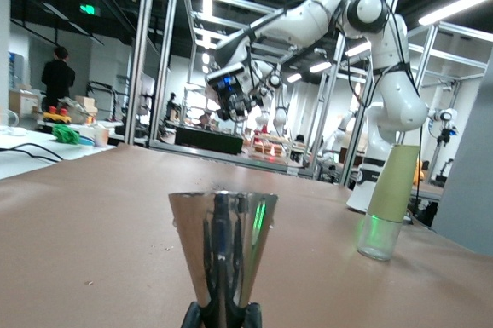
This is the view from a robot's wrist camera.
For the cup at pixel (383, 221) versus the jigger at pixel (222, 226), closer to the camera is the jigger.
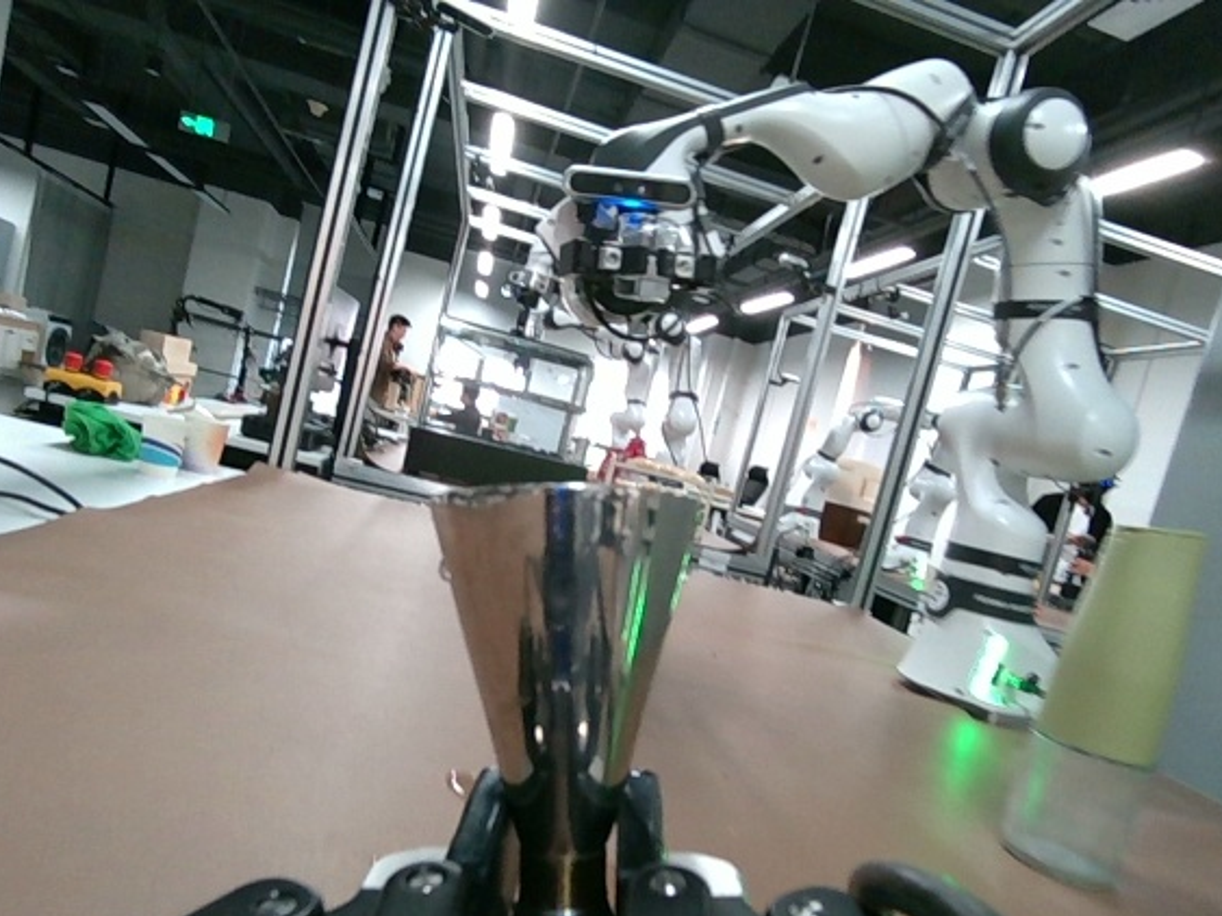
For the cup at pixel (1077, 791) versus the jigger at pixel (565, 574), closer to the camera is the jigger.
